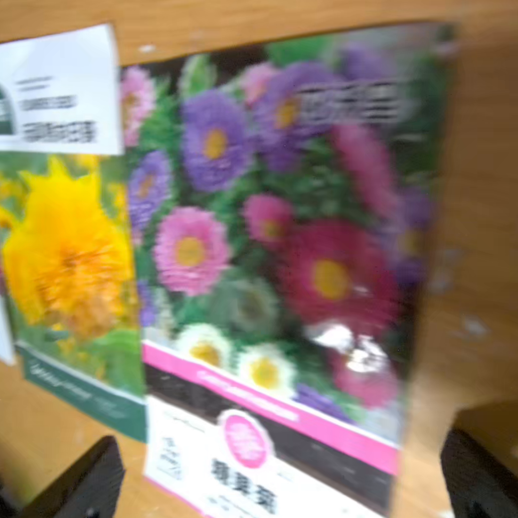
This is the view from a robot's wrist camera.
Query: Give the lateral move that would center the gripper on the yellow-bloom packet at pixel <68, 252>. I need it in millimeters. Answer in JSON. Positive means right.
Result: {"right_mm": -102}
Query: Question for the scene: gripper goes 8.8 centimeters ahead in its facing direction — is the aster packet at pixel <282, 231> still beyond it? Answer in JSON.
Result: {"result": false}
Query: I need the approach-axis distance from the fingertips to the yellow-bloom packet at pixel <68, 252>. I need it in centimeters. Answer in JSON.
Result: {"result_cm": 8.5}
